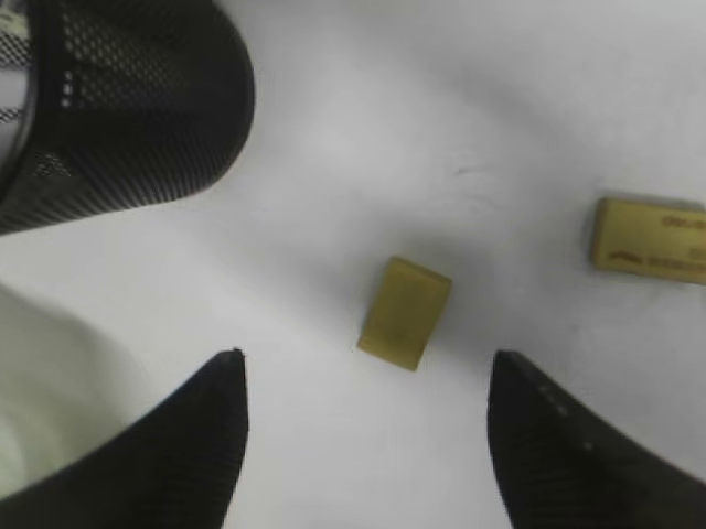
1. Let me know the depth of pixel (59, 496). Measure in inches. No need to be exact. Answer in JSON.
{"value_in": 3}
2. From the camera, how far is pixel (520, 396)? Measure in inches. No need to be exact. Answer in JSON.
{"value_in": 4}
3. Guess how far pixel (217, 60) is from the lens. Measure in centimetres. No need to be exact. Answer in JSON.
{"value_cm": 16}
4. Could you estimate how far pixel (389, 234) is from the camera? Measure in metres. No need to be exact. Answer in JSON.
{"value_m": 0.19}
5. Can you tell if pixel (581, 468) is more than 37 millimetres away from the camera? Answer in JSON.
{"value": true}
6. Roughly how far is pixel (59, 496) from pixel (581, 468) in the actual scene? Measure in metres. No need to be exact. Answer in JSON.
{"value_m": 0.07}
